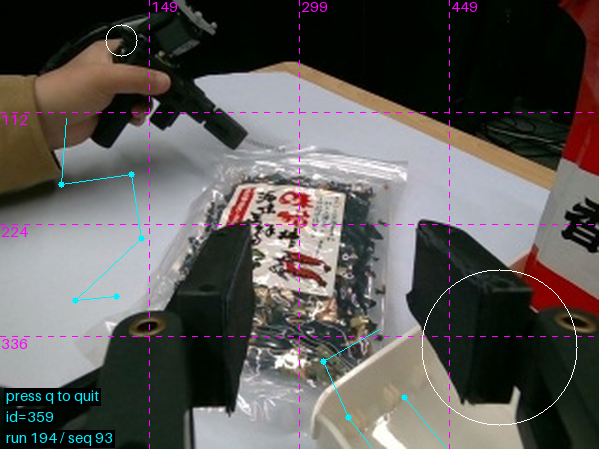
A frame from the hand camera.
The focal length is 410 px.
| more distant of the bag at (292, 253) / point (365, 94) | Point (365, 94). |
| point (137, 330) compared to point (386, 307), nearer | Point (137, 330). |
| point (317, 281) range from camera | 28.6 centimetres. |
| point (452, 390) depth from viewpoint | 24.5 centimetres. |
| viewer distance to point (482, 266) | 7.8 centimetres. |
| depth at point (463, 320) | 7.7 centimetres. |
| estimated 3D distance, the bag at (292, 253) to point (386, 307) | 7.9 centimetres. |
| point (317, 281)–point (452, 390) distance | 10.8 centimetres. |
